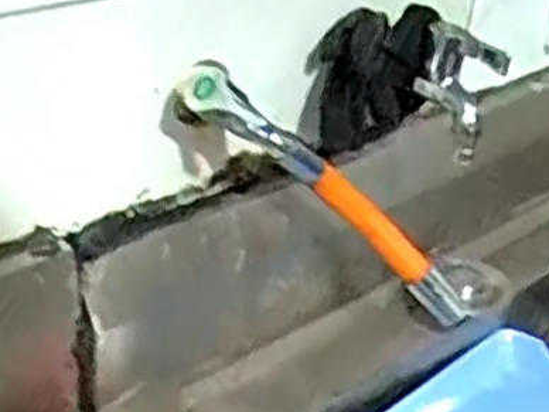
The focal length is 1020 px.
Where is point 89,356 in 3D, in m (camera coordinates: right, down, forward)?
(-0.117, 0.096, 0.655)

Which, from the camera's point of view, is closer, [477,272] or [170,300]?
[170,300]

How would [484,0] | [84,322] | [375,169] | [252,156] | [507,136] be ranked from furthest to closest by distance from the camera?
[507,136] → [375,169] → [484,0] → [252,156] → [84,322]

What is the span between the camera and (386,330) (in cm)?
81.1

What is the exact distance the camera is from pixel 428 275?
2.339ft

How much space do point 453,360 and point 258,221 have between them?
220 millimetres

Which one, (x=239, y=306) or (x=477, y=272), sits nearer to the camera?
(x=239, y=306)

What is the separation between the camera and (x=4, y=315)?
76.5cm

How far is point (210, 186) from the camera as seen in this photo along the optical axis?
0.717 meters

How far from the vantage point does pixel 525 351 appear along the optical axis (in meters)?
0.872

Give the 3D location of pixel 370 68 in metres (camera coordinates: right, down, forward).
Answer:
(0.067, -0.096, 0.714)

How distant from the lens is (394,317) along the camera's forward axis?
813 millimetres

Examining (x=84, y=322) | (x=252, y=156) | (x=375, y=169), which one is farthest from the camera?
(x=375, y=169)

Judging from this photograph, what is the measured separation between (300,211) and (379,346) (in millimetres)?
139

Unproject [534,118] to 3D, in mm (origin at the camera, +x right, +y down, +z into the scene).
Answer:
(265, -90, 1028)

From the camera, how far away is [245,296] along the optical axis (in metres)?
0.730

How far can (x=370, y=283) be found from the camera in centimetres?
86.1

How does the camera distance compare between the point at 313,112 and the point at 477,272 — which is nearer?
the point at 313,112

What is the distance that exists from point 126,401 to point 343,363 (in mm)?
203

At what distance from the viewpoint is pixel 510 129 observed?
1.065m

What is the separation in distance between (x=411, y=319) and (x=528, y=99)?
0.293m

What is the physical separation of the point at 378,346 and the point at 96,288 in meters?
0.262

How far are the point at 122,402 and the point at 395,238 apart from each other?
21.4cm
